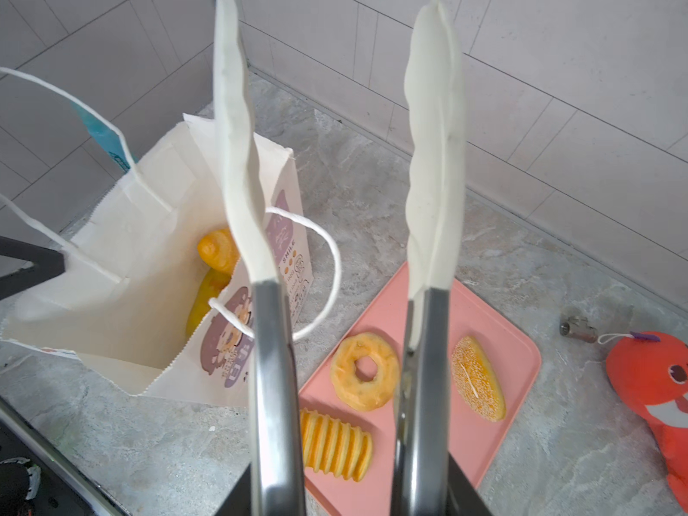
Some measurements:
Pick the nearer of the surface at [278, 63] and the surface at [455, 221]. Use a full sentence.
Looking at the surface at [278, 63] and the surface at [455, 221], what sits nearer the lens is the surface at [455, 221].
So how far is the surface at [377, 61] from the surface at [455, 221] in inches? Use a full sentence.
The distance separating the surface at [377, 61] and the surface at [455, 221] is roughly 22.4 in.
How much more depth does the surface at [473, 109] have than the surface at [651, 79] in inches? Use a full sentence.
The surface at [473, 109] sits deeper in the scene than the surface at [651, 79], by 5.8 in.
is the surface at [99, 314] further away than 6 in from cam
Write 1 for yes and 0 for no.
1
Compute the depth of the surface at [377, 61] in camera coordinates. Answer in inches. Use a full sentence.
The photo places the surface at [377, 61] at a depth of 21.6 in.
